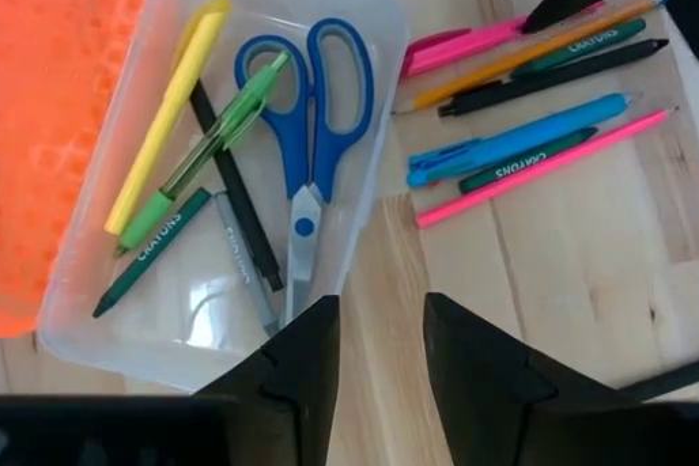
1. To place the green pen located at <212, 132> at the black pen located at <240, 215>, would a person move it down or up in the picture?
down
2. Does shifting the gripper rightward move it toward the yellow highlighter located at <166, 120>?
no
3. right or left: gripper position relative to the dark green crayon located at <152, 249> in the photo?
right
